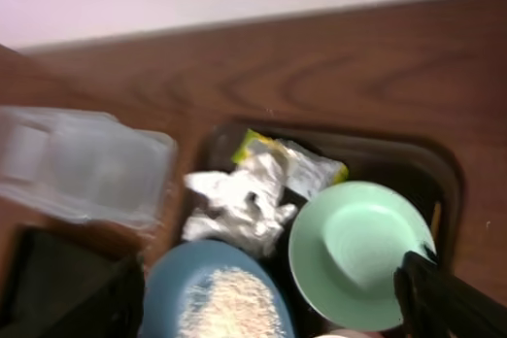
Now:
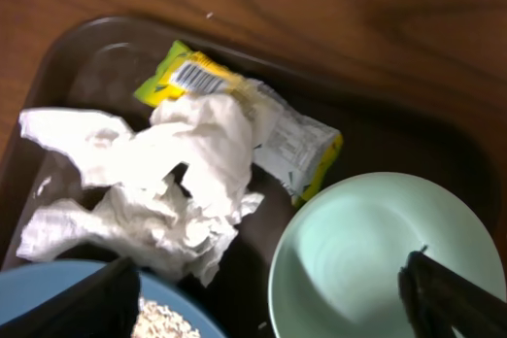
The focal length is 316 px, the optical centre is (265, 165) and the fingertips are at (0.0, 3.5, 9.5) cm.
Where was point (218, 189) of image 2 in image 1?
[265, 202]
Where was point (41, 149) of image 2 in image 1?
[194, 192]
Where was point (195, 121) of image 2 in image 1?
[252, 169]
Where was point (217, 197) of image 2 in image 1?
[266, 207]
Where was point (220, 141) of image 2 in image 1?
[264, 177]
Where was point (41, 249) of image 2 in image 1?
[192, 235]
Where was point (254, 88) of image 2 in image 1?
[286, 146]
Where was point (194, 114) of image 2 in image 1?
[251, 165]
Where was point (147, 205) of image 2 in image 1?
[238, 216]
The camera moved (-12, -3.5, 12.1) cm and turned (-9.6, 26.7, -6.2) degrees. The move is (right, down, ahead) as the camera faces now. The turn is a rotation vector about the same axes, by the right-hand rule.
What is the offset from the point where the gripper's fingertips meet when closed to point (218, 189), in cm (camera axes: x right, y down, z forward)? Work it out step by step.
Match in image 1: (265, 202)
Lens distortion: small
Without the rotation = (265, 202) rotated by (9.6, -26.7, 6.2) degrees = (105, 140)
Disparity in x = 105 - 218 = -113 px
Pixels from centre = 105 - 265 = -160 px
Depth = (focal length * move right - pixels from centre * move ahead) / disparity = (316 * (-12) - (-160) * 12.1) / (-113) = (-3792 - (-1936)) / (-113) = -1856 / (-113) = 16.4 cm
Right of the camera = (x - centre x) * depth / focal length = (218 - 265) * 16.4 / 316 = -2.4 cm
Down from the camera = (y - centre y) * depth / focal length = (189 - 165) * 16.4 / 316 = 1.2 cm
Offset = (right, down, depth) - fingertips = (-2.4, 1.2, 16.4) - (0.0, 3.5, 9.5) = (-2.4, -2.3, 6.9) cm
Between the fingers? no
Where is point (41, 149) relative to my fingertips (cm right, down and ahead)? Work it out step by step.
Match in image 1: (194, 192)
Lens distortion: small, but there's too little parallax to triangulate reliably
Depth by eye: about 20.5 cm
Right of the camera: about -14.7 cm
Down from the camera: about -1.1 cm
Offset = (right, down, depth) - fingertips = (-14.7, -1.1, 20.5) - (0.0, 3.5, 9.5) = (-14.7, -4.6, 11.0) cm
Between the fingers? no
